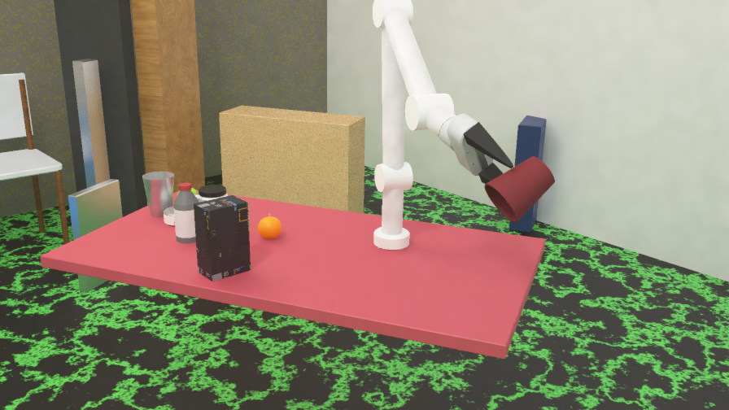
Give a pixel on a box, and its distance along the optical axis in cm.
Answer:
[222,237], 153.4 cm

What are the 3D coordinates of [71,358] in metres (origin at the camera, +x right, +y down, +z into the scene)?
(-1.078, 0.564, 2.578)

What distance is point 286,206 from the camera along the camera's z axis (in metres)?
2.045

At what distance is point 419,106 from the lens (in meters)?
1.322

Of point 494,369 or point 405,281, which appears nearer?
point 405,281

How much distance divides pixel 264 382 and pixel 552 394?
995 mm

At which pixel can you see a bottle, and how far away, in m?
(185, 214), 1.732 m

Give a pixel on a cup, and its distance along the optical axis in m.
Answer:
[520, 188], 1.145 m

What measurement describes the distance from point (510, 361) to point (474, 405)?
0.331 m

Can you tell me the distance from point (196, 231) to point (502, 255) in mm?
731

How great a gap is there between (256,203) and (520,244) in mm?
772

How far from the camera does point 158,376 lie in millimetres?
2475

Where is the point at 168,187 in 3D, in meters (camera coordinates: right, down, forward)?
(-0.535, -0.048, 1.916)

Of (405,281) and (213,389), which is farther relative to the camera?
(213,389)

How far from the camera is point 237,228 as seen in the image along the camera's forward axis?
5.099 feet

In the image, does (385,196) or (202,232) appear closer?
(202,232)

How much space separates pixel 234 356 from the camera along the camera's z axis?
2.607 meters

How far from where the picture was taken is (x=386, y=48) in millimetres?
1624

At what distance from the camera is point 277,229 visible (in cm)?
177.2

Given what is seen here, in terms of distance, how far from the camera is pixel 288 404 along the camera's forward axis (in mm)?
2326
